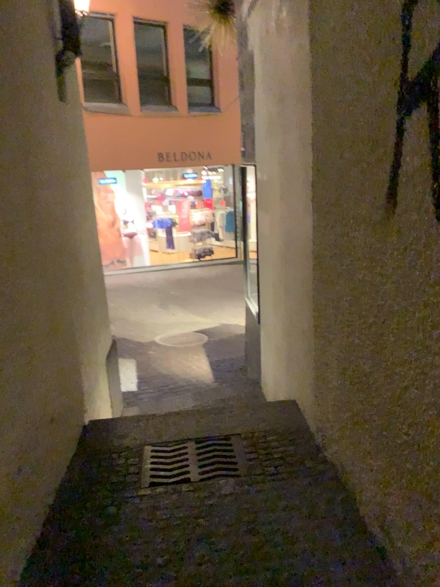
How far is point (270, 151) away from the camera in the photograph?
359 centimetres

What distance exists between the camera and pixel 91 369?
309 cm

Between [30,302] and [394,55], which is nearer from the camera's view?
[394,55]

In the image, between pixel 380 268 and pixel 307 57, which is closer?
pixel 380 268

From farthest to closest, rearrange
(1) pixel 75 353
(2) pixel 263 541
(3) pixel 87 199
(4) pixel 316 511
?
1. (3) pixel 87 199
2. (1) pixel 75 353
3. (4) pixel 316 511
4. (2) pixel 263 541

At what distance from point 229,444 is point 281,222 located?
4.56 feet

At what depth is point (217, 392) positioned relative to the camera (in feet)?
15.1

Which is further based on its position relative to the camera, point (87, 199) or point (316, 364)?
point (87, 199)

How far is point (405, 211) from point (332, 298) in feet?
2.75

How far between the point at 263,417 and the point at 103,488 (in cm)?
103

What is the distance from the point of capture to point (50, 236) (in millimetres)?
2381

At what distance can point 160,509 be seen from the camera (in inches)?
82.2

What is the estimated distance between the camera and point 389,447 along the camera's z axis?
160cm

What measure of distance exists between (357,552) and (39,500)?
1248 mm

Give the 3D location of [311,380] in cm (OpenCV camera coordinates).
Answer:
(51, 52, 270)

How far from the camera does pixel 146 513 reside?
2.06m

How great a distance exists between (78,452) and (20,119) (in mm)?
1657

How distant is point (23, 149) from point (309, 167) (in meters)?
1.32

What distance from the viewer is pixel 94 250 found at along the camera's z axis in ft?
11.3

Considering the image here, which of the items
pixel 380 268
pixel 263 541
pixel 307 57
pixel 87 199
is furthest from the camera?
pixel 87 199

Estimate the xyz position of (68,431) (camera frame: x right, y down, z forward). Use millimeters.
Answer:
(-757, 725, 2461)

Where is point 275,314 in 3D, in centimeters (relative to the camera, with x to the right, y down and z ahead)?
(40, 19, 347)

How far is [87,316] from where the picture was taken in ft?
10.1
